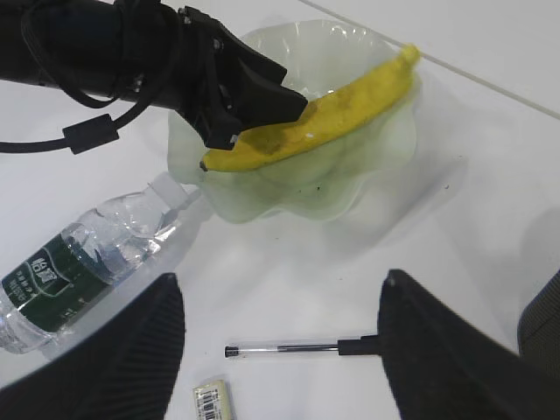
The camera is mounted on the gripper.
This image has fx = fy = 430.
**Question:** Forward distance along the approach axis, fingertips to the banana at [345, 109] in inches? A rough figure will do. Format: JSON
**Answer:** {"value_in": 10}

